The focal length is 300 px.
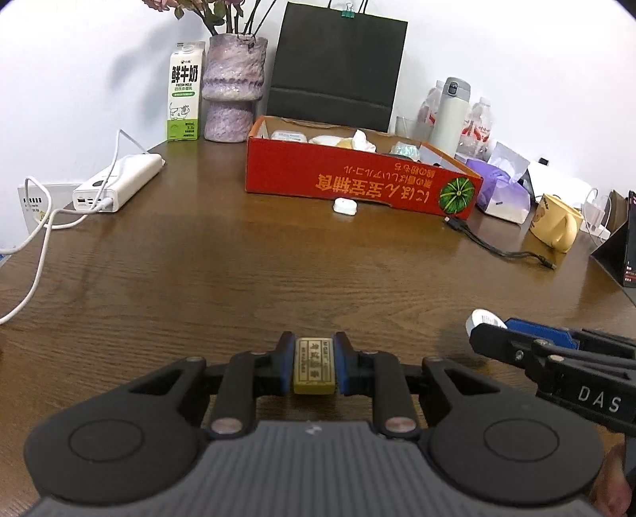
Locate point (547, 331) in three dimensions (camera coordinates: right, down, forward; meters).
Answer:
(0.154, 0.043, 0.148)

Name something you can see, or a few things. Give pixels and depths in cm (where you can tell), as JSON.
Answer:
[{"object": "red box", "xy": [360, 187], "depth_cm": 36.2}, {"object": "yellow block", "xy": [313, 366]}, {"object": "dark wood-grain table", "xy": [239, 278], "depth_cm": 22.2}]

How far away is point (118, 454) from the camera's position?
4.1 centimetres

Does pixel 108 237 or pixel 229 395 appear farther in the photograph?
pixel 108 237

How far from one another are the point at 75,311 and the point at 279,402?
0.160 metres

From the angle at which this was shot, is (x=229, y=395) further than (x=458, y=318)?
No

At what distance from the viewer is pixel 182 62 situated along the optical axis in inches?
18.58

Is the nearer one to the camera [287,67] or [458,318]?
[458,318]

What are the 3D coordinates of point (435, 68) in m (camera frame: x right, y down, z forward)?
(0.297, -0.489, 0.573)

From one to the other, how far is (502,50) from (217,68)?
722 millimetres

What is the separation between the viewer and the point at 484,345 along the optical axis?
0.148 m

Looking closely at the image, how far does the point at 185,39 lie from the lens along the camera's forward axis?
1.684 feet

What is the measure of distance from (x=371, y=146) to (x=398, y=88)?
323 mm

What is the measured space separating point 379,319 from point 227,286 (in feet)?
0.371

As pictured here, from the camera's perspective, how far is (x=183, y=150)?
505 mm

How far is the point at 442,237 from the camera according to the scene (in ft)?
1.118

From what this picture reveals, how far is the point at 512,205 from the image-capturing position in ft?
1.435

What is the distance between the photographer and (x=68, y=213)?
261 mm
